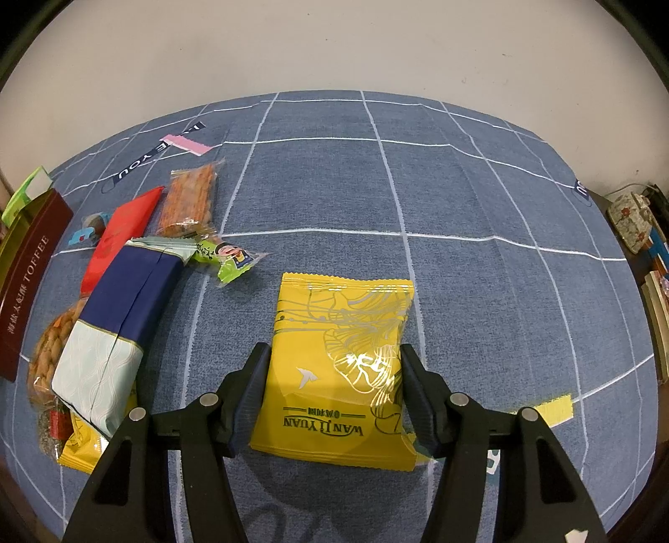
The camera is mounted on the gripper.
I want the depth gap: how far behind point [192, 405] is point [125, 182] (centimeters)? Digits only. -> 13.8
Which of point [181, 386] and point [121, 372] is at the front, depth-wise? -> point [121, 372]
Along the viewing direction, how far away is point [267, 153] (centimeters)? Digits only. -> 21.1
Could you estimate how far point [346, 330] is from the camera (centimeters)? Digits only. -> 11.4
